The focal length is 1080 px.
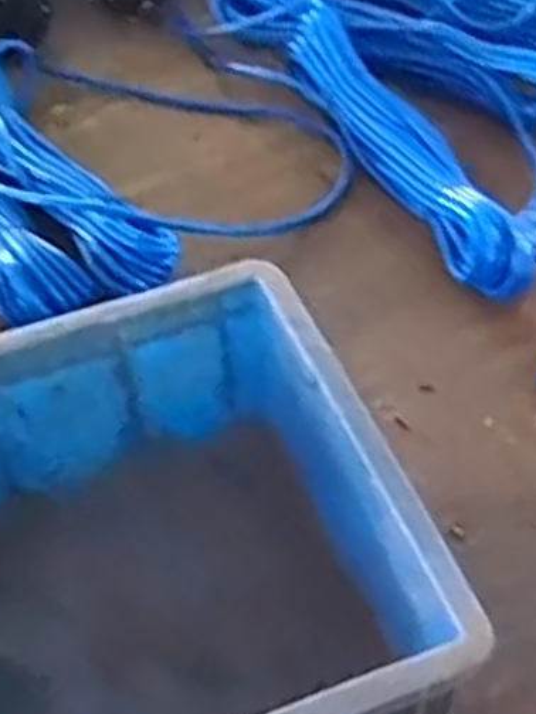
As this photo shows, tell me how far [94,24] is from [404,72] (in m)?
0.318

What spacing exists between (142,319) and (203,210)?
1.121 feet

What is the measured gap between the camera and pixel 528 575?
27.50 inches

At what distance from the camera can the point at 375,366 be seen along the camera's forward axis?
81.0 cm

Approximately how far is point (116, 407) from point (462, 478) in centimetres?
24.4

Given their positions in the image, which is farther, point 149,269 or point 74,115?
point 74,115

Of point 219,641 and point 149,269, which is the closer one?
point 219,641

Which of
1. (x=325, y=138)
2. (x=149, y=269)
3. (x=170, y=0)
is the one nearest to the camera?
(x=149, y=269)

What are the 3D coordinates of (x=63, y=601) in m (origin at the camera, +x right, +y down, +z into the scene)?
(-0.130, 0.155, 0.677)

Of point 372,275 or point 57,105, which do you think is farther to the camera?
point 57,105

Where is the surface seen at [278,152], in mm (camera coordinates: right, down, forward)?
(10, -178, 970)

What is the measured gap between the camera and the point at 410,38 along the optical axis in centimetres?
102.7

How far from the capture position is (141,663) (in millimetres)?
657

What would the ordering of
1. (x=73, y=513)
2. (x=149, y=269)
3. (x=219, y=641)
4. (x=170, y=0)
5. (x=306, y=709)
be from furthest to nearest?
(x=170, y=0), (x=149, y=269), (x=73, y=513), (x=219, y=641), (x=306, y=709)

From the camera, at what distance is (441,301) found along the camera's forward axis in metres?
0.872

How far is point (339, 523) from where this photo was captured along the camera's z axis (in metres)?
0.677

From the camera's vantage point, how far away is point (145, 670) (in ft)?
2.151

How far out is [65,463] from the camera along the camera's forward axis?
72.6cm

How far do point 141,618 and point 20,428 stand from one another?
0.146m

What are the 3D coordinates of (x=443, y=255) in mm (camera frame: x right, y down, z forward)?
(141, -81, 880)

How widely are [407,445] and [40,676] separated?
0.973ft

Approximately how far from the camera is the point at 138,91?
1.061 meters

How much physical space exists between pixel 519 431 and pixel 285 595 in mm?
236
